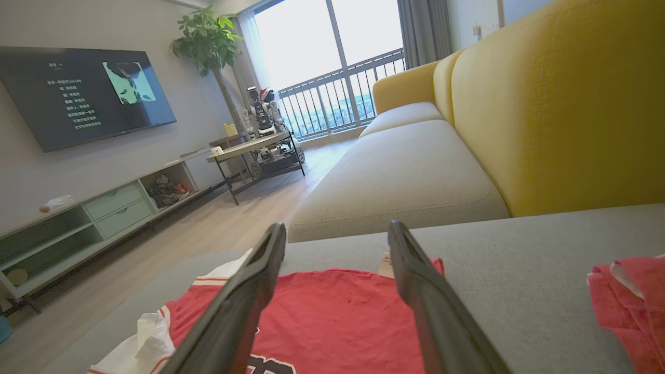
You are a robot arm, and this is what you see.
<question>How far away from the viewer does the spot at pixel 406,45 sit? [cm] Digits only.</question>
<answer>306</answer>
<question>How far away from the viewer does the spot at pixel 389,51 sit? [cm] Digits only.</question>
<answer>323</answer>
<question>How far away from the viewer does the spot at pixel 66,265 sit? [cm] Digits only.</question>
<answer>166</answer>
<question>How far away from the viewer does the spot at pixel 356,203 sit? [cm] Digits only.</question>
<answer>70</answer>
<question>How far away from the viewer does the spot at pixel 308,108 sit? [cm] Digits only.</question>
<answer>377</answer>
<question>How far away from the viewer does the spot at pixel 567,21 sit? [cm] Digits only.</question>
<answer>36</answer>
